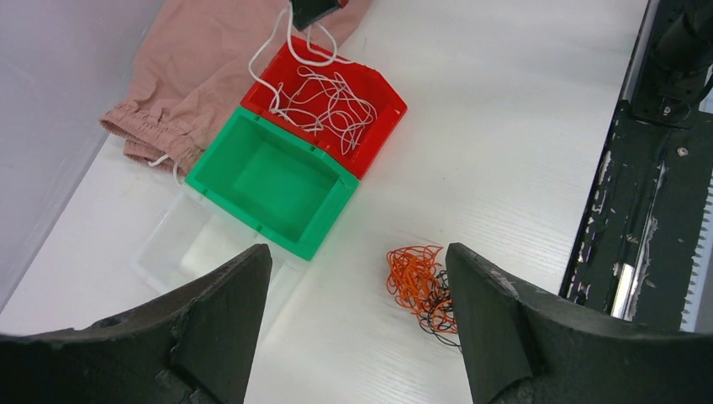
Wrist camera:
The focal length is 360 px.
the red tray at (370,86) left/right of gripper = Right
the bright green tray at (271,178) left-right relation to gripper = Left
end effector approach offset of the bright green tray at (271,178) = 10.9 inches
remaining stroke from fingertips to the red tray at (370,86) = 13.5 inches
